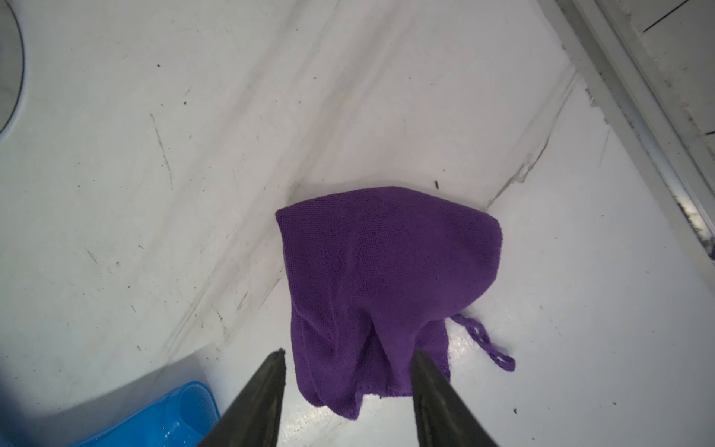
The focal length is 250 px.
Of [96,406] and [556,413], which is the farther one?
[96,406]

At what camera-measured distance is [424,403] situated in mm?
74

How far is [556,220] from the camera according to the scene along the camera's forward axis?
15.7 centimetres

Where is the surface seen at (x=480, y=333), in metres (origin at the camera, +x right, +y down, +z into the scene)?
(0.086, 0.068, 0.164)

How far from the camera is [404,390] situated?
0.523ft

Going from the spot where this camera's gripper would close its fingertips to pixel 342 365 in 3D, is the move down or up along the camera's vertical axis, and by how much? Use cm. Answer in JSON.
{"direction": "down", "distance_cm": 3.3}

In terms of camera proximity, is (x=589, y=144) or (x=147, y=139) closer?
(x=589, y=144)

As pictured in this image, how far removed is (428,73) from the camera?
0.17 m

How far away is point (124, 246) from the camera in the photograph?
0.21m

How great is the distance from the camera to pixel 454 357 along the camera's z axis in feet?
0.55

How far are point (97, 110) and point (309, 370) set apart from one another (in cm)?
26.5

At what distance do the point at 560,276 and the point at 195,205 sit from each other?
10.27 inches

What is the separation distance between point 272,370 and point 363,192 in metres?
0.11

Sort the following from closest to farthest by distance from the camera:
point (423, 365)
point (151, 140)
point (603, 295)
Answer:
point (423, 365)
point (603, 295)
point (151, 140)

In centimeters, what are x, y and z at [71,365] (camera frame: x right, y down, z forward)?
(-24.3, 11.6, 21.8)

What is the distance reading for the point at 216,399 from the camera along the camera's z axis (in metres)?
0.20

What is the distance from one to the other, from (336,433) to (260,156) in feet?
0.65

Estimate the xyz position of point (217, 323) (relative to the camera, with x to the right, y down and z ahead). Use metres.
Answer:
(-0.103, 0.073, 0.195)

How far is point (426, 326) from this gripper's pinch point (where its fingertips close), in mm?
78

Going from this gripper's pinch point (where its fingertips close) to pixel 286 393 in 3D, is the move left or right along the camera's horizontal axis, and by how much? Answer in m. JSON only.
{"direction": "left", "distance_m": 0.052}

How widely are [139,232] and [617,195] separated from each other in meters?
0.34

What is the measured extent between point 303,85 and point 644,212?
230mm

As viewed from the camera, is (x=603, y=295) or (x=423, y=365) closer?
(x=423, y=365)

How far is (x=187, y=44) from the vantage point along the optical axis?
0.20m

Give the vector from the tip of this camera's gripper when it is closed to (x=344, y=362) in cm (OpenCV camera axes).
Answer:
(-0.8, 3.0, 6.2)

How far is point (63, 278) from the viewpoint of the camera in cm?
21.9

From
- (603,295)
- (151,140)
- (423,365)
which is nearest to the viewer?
(423,365)
